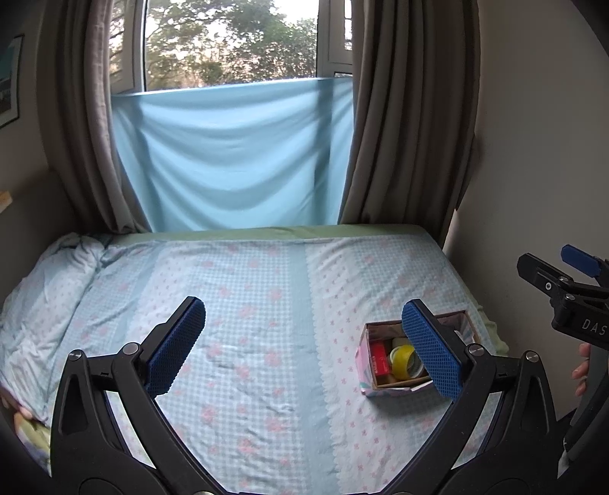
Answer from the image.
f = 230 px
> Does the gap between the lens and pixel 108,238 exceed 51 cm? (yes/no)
yes
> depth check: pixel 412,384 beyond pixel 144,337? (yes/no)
no
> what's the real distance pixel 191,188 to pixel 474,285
146.8 cm
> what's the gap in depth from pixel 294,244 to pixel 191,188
19.3 cm
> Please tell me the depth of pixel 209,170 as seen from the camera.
105.9 cm
